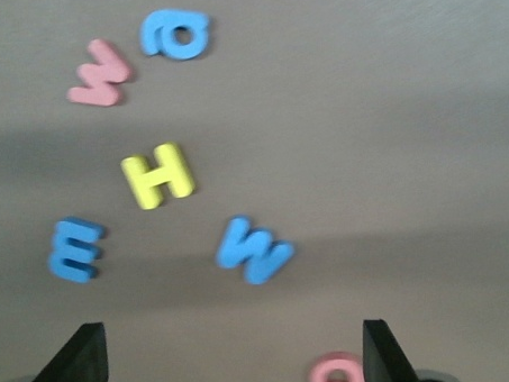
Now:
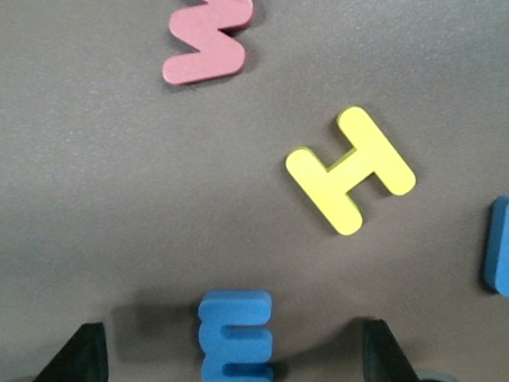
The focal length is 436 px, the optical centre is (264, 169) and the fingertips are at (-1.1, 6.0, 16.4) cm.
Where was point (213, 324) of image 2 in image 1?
[61, 235]
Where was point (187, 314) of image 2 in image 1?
[49, 226]
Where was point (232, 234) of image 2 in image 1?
[85, 190]
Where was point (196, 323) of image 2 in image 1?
[52, 231]
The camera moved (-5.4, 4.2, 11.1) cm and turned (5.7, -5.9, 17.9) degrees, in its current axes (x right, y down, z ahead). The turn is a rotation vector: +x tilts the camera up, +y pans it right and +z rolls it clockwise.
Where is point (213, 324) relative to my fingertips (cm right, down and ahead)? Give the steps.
Same point in image 1: (61, 235)
Lens distortion: small
With the camera's turn undone = (61, 235) rotated by (-5.7, 5.9, -17.9) degrees = (144, 328)
Parallax in x = 144 − 213 = -69 px
Pixels from centre = 144 − 264 = -120 px
Depth = (focal length × move right − pixels from centre × move ahead) / parallax = (436 × (-5.4) − (-120) × 11.1) / (-69) = (-2354.4 − (-1332)) / (-69) = -1022.4 / (-69) = 14.8 cm
Right of the camera = (x − centre x) × depth / focal length = (213 − 264) × 14.8 / 436 = -1.7 cm
Down from the camera = (y − centre y) × depth / focal length = (324 − 169) × 14.8 / 436 = 5.3 cm
Offset = (right, down, depth) − fingertips = (-1.7, 5.3, 14.8) − (-1.1, 6.0, 16.4) = (-0.6, -0.7, -1.6) cm
Between the fingers? yes
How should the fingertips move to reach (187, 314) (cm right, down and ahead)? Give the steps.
Same point in image 1: (49, 226)
Lens distortion: small
With the camera's turn undone = (49, 226) rotated by (-5.7, 5.9, -17.9) degrees = (131, 323)
Parallax in x = 131 − 187 = -56 px
Pixels from centre = 131 − 264 = -133 px
Depth = (focal length × move right − pixels from centre × move ahead) / parallax = (436 × (-5.4) − (-133) × 11.1) / (-56) = (-2354.4 − (-1476.3)) / (-56) = -878.1 / (-56) = 15.7 cm
Right of the camera = (x − centre x) × depth / focal length = (187 − 264) × 15.7 / 436 = -2.8 cm
Down from the camera = (y − centre y) × depth / focal length = (314 − 169) × 15.7 / 436 = 5.2 cm
Offset = (right, down, depth) − fingertips = (-2.8, 5.2, 15.7) − (-1.1, 6.0, 16.4) = (-1.7, -0.8, -0.7) cm
Between the fingers? yes
